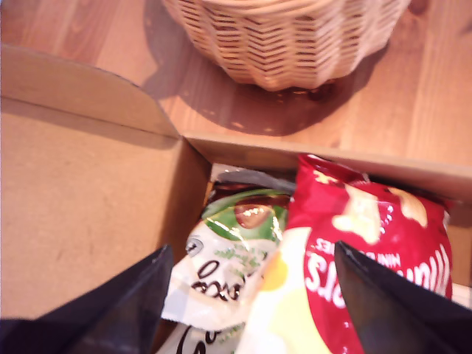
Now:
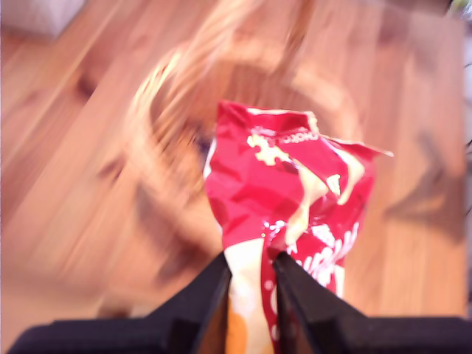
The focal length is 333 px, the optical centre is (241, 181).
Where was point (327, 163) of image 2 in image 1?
moved
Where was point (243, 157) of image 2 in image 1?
moved
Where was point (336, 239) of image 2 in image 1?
moved
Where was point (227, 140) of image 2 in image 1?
moved
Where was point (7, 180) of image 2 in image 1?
[66, 55]
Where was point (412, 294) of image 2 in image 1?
out of view
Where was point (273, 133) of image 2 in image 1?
moved
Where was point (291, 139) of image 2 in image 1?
moved
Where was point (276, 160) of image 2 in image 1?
moved
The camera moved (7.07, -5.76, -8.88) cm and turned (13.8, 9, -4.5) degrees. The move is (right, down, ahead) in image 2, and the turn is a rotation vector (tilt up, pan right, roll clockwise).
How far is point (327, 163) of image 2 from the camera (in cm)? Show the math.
In image 1: it moved, so can't triangulate
Estimated depth ~ 12.5 cm
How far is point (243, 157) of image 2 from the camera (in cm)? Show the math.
In image 1: it moved, so can't triangulate
Estimated depth ~ 11.3 cm
